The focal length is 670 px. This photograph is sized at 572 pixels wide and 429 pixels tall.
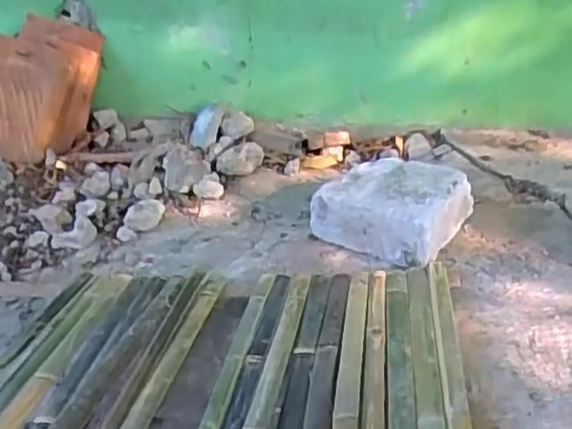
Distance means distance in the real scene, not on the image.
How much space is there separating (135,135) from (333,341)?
956 millimetres

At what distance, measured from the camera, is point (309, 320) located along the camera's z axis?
3.176ft

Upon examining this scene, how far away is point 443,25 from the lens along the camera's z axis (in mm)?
1372

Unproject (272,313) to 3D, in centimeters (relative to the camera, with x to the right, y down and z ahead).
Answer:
(-2.0, 14.7, 99.7)

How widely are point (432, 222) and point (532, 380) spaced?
11.63 inches

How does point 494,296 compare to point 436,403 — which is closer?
point 436,403

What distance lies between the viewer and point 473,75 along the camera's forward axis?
4.607 feet

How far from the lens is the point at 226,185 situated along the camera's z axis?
145.0cm

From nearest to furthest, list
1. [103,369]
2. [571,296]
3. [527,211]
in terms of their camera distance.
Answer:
[103,369] < [571,296] < [527,211]

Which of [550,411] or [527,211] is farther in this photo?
[527,211]

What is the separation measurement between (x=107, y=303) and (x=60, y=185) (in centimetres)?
51.4

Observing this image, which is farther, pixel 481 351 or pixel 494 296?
pixel 494 296

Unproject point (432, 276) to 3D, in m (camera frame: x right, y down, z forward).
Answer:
(0.227, 0.097, 1.029)

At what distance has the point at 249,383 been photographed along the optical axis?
2.845 feet

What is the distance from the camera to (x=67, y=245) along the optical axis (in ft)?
4.298

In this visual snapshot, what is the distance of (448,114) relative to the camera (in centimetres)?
147.9

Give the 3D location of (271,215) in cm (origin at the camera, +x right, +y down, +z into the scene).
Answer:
(-2.8, 0.2, 131.7)

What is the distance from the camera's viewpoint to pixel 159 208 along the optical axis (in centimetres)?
137.5

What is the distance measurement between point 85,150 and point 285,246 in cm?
64.3

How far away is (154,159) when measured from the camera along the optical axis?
57.92 inches

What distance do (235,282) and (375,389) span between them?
0.359m

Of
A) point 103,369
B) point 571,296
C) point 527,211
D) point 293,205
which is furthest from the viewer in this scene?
point 293,205

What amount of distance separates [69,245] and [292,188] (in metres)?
0.453
